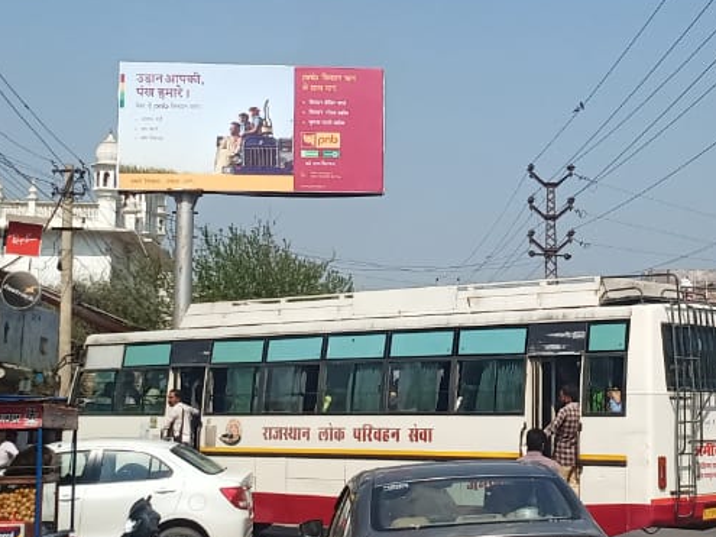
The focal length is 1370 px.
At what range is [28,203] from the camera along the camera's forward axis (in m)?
70.7

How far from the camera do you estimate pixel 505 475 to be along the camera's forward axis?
8693 mm

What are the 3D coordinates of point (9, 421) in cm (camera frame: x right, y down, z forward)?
(-296, 131, 1230)

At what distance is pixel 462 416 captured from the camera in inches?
695

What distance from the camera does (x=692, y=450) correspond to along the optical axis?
15749mm

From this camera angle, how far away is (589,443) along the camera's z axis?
15956mm

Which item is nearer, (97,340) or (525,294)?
(525,294)

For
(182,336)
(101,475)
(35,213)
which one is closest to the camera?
(101,475)

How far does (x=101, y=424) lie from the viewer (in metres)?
23.2

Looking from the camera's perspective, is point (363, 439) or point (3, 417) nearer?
point (3, 417)

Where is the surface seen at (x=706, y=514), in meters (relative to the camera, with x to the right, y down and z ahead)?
(4.06, 2.88, 15.80)

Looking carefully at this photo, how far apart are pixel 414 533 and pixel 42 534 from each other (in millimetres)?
6221

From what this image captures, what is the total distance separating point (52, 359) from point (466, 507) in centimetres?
4419

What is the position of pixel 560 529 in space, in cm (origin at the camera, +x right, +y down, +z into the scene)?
(116, 150, 786)

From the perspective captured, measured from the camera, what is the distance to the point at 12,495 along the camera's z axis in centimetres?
1348

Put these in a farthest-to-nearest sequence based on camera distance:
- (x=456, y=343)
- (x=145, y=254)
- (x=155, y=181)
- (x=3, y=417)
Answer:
(x=145, y=254) > (x=155, y=181) > (x=456, y=343) > (x=3, y=417)

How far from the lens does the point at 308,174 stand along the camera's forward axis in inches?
1585

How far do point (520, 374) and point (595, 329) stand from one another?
1.23 metres

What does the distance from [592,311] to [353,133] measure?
2443cm

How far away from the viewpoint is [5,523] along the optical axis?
43.9 feet

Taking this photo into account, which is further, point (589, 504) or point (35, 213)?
point (35, 213)

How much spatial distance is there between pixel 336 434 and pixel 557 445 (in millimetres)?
4110

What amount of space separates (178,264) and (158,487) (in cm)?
2517
